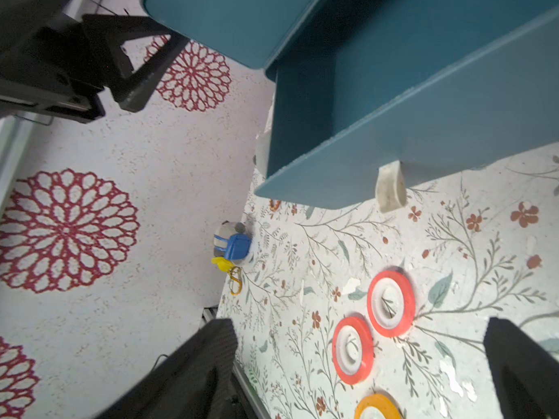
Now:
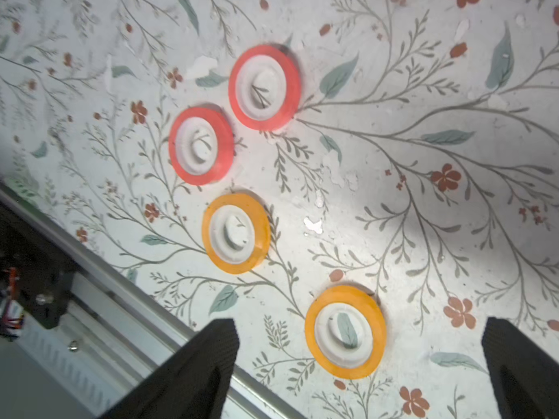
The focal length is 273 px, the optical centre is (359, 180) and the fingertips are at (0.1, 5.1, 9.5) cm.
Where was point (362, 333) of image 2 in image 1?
out of view
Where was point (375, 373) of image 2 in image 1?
out of view
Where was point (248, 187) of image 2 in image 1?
[385, 388]
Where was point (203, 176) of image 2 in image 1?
[353, 376]
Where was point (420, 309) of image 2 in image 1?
out of view
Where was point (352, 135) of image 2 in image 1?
[460, 341]
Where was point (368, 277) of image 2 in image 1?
out of view
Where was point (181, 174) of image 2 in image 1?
[339, 372]
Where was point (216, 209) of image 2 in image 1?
[362, 409]
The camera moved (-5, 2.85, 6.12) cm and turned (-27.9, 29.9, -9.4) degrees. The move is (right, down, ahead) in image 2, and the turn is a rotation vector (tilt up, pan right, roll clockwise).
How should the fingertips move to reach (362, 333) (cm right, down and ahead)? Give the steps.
Match in image 1: out of view, so can't triangulate
Depth by eye ≈ 18.0 cm
Right of the camera ≈ 0.2 cm
Down from the camera ≈ 9.4 cm
From the fingertips = (right, down, depth) − fingertips = (0.2, 9.4, 18.0) − (0.1, 5.1, 9.5) = (0.1, 4.3, 8.5) cm
Between the fingers? no
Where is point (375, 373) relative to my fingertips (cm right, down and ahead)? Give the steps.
Match in image 1: out of view, so can't triangulate
Depth by eye ≈ 18.1 cm
Right of the camera ≈ 1.0 cm
Down from the camera ≈ 11.9 cm
From the fingertips = (right, down, depth) − fingertips = (1.0, 11.9, 18.1) − (0.1, 5.1, 9.5) = (0.9, 6.8, 8.6) cm
Between the fingers? no
